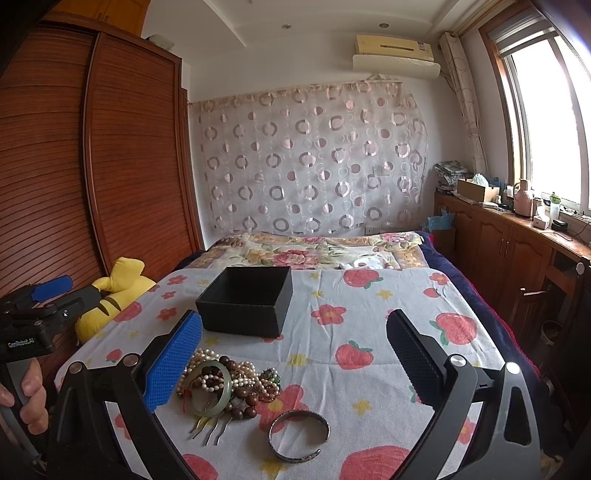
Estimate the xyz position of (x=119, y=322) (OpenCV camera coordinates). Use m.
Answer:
(-0.354, 0.148, 0.342)

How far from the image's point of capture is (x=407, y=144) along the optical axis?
1.795 meters

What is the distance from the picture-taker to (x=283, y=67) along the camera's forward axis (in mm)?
1728

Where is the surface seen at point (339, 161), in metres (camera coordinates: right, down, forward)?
(0.419, -0.818, 1.989)

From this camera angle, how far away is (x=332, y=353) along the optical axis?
0.898 feet

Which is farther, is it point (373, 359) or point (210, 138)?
point (210, 138)

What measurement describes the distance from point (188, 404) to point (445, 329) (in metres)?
0.364

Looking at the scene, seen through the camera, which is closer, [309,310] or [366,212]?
[309,310]

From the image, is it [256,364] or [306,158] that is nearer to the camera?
[256,364]

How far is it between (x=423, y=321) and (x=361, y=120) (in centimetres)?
203.6

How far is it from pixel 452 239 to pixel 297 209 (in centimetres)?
147.9

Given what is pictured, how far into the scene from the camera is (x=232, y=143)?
2052 mm

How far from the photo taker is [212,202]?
90.55 inches

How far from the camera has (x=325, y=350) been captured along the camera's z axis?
0.917ft

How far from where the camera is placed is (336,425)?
0.570 ft

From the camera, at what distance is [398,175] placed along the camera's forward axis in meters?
1.917

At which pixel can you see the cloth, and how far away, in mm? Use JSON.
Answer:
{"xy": [369, 314], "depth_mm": 342}

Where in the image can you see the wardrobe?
[92,166]

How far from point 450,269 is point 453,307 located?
0.796m
